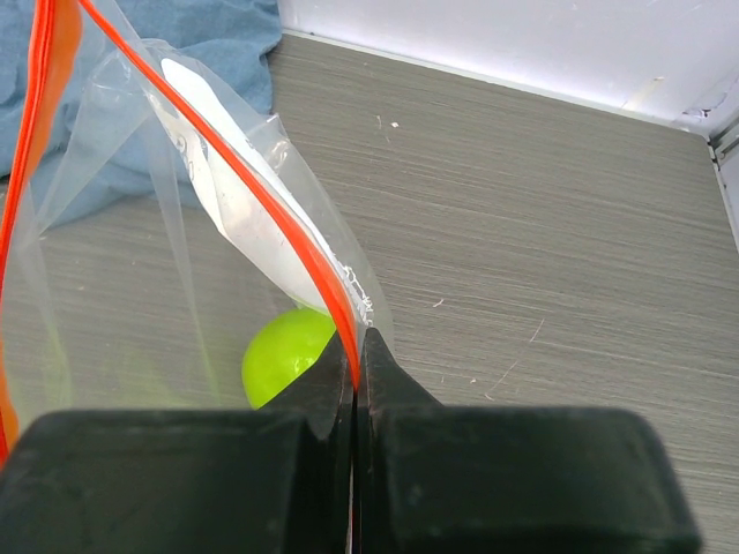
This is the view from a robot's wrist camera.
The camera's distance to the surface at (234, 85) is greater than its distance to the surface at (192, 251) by 6.2cm.
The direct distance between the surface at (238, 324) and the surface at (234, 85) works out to 24.6cm.
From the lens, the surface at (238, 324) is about 36.3cm away.
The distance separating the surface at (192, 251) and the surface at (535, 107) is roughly 42.2cm.
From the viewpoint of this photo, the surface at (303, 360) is 25.9cm away.
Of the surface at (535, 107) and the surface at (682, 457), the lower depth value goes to the surface at (682, 457).
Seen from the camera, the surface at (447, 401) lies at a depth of 36.2cm.
